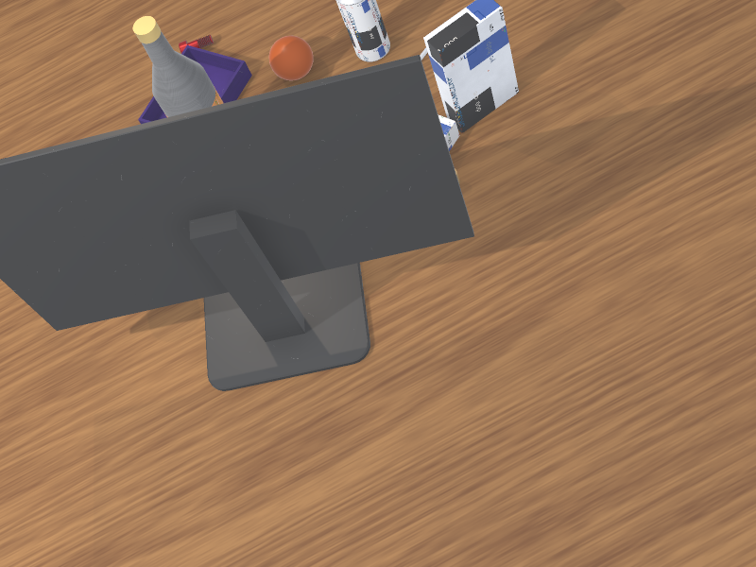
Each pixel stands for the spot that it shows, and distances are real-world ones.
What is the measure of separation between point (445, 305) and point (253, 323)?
0.812ft

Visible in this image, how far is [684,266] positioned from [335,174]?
0.477 meters

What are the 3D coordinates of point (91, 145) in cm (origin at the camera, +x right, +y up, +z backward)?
(-28.9, 13.9, -115.1)

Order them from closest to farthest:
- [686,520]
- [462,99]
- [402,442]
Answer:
[686,520]
[402,442]
[462,99]

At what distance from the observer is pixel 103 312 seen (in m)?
1.439

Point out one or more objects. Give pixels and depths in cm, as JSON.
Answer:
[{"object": "ball", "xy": [291, 58], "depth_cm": 166.3}, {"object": "bolt", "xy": [197, 42], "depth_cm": 177.3}]

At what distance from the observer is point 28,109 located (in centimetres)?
181.6

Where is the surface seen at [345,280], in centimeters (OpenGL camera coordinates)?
(-4.3, 0.4, -152.0)

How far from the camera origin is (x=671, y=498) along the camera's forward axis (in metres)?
1.297

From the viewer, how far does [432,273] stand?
1506 millimetres

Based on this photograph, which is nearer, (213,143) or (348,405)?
(213,143)

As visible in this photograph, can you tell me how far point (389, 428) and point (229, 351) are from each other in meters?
0.248

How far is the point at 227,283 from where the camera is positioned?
1362 millimetres

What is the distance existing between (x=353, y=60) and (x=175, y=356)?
1.714 ft

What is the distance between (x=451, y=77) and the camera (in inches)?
59.01

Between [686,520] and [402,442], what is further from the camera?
[402,442]

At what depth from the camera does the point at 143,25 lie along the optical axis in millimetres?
1418

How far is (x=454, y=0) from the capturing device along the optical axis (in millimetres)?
1720
